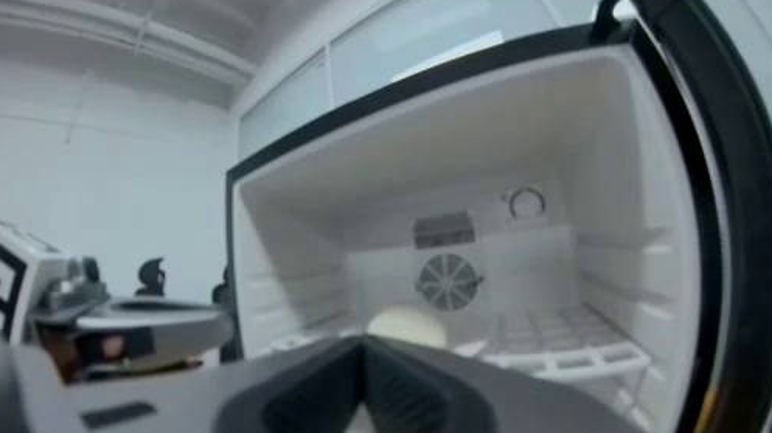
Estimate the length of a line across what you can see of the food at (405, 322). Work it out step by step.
Real span ~ 6.6 cm
Edges: (372, 316), (445, 331)
Span in pixels = sqrt((445 - 372)**2 + (331 - 316)**2) = 75 px
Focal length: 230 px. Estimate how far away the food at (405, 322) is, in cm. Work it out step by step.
Distance = focal length * real span / span in pixels = 230 * 6.6 / 75 = 20.2 cm
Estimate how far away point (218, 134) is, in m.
1.88
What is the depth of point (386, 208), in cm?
37.2
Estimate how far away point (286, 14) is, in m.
1.59
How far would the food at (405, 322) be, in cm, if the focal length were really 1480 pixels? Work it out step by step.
Distance = focal length * real span / span in pixels = 1480 * 6.6 / 75 = 130.2 cm
